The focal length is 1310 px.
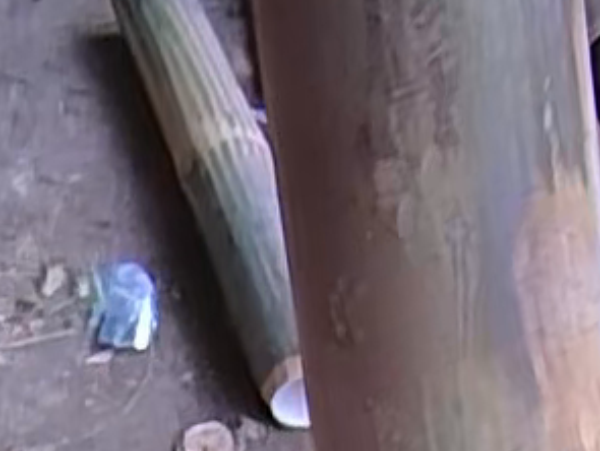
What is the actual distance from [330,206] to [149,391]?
24.87 inches

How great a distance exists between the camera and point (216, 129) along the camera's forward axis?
0.99 meters

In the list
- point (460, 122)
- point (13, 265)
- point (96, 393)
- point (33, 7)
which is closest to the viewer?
point (460, 122)

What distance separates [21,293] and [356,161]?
72.2 cm

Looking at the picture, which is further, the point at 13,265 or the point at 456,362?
the point at 13,265

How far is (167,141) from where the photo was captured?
1.03 meters

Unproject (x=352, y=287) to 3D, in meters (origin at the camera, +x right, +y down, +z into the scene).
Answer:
(0.010, 0.012, 0.257)

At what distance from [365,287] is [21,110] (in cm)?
90.3

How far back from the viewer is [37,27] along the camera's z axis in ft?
4.08

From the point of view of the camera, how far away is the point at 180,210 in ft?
3.24

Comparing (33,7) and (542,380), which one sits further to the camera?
(33,7)

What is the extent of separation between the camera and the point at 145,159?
1049 mm

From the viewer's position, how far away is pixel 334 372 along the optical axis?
26.6cm

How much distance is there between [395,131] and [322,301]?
0.126 feet

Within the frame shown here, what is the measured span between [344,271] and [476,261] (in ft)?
0.09

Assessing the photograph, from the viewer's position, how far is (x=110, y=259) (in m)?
0.97

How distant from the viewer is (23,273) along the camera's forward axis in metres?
0.96

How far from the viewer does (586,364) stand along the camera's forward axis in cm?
26.2

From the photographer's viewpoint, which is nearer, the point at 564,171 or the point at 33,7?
the point at 564,171

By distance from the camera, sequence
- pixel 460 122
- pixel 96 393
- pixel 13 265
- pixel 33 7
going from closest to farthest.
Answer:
pixel 460 122 < pixel 96 393 < pixel 13 265 < pixel 33 7

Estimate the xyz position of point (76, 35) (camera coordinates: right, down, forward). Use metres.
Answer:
(-0.205, -0.174, 1.198)

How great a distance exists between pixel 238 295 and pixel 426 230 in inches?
26.76

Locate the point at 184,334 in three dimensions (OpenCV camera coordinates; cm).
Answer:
(-8.2, 7.7, 92.3)
